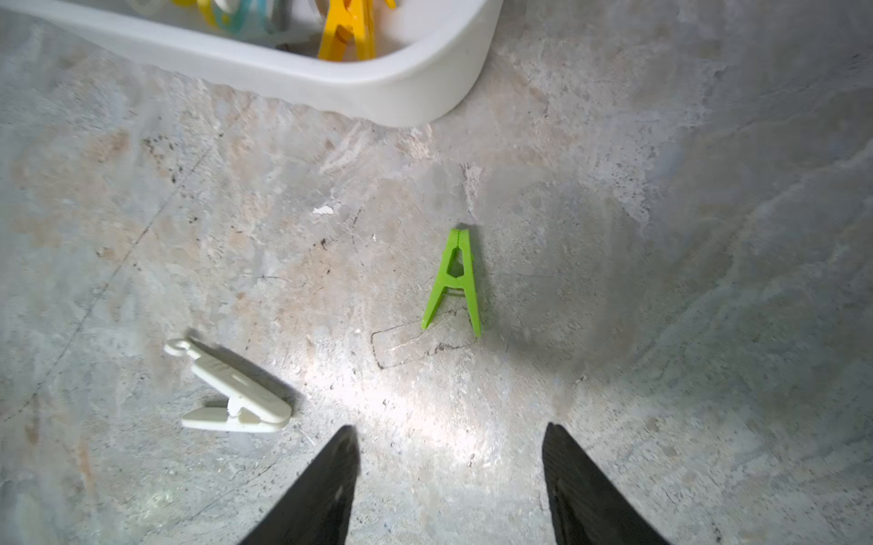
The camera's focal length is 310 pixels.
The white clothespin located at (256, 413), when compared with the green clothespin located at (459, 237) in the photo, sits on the left.
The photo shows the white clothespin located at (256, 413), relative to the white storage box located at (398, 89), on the left.
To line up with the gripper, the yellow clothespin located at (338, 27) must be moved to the right in this image.
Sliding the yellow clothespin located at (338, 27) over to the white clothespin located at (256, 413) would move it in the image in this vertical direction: down.
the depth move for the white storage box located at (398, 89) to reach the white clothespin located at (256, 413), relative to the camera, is farther
